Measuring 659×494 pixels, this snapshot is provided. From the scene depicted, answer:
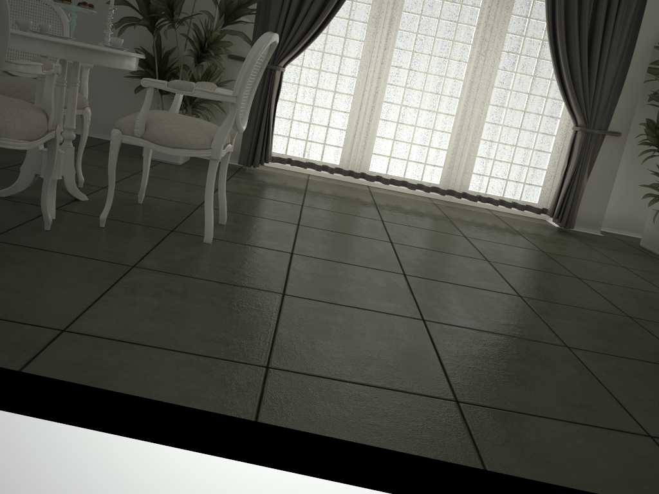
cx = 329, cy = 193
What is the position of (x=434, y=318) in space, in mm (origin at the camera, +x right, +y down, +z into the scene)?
(442, 524, 2387)

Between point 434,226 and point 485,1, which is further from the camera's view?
point 485,1

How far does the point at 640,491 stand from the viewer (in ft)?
4.79

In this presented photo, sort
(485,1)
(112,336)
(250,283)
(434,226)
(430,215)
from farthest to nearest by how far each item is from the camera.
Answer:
(485,1), (430,215), (434,226), (250,283), (112,336)

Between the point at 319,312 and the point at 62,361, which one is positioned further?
the point at 319,312

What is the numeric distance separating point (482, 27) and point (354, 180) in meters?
1.81

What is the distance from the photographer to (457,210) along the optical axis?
521cm

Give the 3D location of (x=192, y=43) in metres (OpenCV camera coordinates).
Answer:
(-1.08, -1.18, 4.48)

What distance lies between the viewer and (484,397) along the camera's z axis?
1792mm

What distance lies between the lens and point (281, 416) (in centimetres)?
147

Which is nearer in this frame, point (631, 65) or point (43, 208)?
point (43, 208)

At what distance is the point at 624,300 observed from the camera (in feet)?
10.7

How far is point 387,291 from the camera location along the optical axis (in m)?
2.60

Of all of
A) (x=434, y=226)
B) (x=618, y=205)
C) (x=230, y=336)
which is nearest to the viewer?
(x=230, y=336)

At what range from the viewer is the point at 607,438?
1.69 meters

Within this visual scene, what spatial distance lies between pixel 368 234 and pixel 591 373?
5.56 feet

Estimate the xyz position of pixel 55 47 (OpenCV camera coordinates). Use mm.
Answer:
(-1176, -626, 2434)

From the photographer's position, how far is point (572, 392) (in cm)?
195

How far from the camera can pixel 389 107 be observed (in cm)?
508

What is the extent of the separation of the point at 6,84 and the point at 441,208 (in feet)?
11.5

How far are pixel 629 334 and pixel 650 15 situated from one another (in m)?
3.56

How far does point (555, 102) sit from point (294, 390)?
4.29m

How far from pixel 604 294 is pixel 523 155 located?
208 cm
